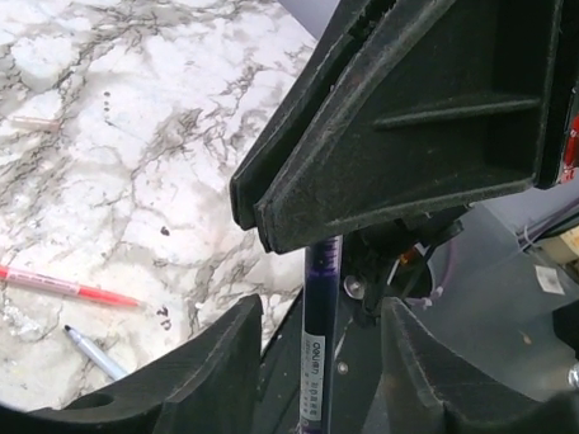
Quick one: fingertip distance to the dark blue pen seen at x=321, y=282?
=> 0.017 m
